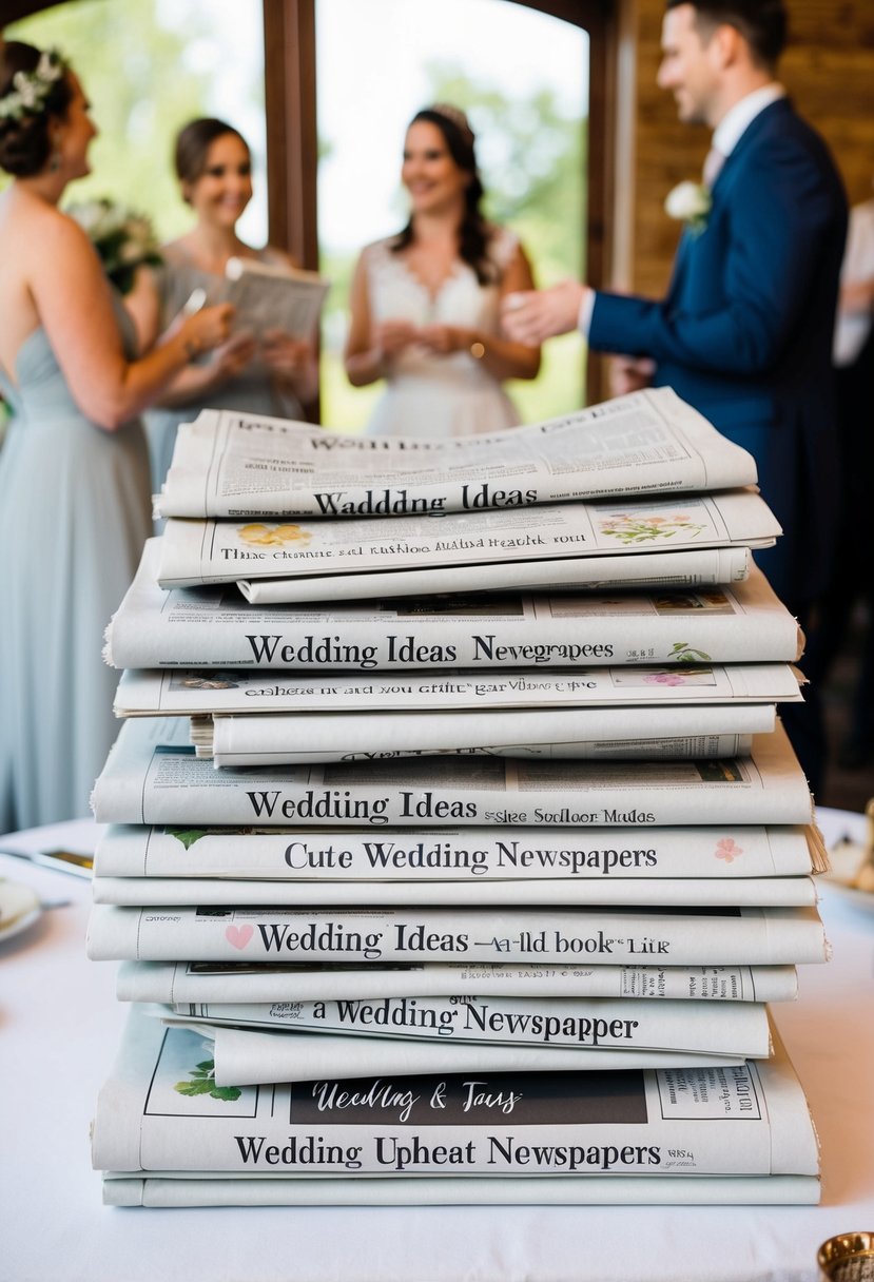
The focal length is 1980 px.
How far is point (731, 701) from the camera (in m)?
1.712
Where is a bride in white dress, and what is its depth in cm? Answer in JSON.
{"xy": [440, 296], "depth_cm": 428.0}
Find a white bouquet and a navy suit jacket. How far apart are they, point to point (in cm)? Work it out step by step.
White bouquet: at (118, 238), depth: about 382.2 cm
Navy suit jacket: at (759, 330), depth: about 307.8 cm
Gap in the image plane: about 115.6 cm
Depth gap = 382.2 - 307.8 = 74.4 cm
Total distance = sqrt(gap in the image plane^2 + depth gap^2) = sqrt(115.6^2 + 74.4^2) = 137.5 cm
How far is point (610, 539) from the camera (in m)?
1.727
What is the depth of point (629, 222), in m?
5.460
